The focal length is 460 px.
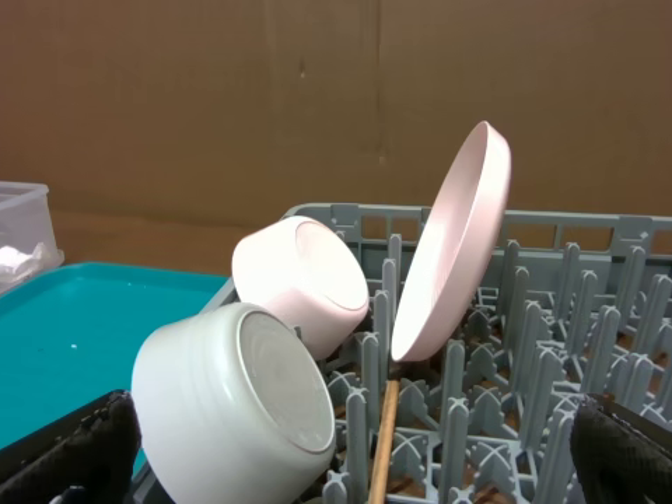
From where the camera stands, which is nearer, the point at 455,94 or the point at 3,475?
the point at 3,475

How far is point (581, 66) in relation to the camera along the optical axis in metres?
0.49

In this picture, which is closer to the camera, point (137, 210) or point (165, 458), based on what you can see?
point (165, 458)

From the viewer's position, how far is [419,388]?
330mm

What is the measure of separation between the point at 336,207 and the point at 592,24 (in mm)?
334

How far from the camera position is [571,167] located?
1.751 feet

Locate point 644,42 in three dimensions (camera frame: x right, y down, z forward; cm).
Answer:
(32.4, -22.0, 46.0)

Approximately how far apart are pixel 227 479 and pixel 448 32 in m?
0.51

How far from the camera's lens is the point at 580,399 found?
328mm

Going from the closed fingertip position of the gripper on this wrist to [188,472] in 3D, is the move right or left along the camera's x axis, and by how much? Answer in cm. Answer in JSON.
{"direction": "left", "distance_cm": 6.5}

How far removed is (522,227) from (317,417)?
1.051 ft

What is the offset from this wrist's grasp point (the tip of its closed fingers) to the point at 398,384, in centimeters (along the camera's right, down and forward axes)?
(4.3, 6.4, 24.2)

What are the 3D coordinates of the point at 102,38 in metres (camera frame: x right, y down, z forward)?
(-0.338, -0.310, 0.666)

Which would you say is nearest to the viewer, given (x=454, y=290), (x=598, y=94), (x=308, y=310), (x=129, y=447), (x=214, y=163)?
(x=129, y=447)

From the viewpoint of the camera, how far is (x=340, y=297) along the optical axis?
33.6 cm

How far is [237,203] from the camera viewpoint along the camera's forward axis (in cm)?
71.1

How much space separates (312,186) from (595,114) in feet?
1.21

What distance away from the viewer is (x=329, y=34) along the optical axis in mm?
557

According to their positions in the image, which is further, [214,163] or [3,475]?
[214,163]

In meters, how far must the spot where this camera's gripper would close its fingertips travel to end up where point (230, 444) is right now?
0.12

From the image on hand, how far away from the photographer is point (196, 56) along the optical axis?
628 millimetres

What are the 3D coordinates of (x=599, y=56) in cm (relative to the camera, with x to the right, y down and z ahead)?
(28.6, -21.2, 47.7)

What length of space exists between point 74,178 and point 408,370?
71.5cm

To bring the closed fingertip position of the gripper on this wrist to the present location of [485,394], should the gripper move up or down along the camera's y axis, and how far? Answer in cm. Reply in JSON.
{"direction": "down", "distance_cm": 6.6}

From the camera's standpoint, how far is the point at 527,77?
1.671ft

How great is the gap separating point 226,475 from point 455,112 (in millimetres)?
485

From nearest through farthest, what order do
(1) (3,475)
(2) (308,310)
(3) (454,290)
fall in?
(1) (3,475)
(3) (454,290)
(2) (308,310)
